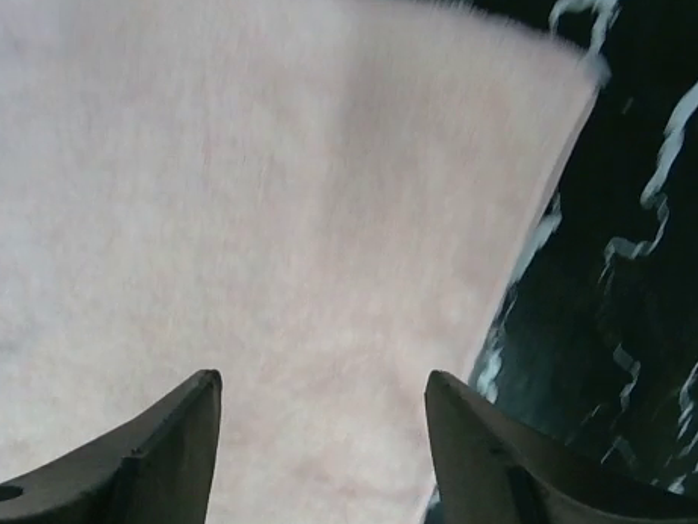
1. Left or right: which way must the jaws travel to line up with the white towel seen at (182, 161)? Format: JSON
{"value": "left"}
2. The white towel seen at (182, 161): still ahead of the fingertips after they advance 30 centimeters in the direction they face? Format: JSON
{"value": false}
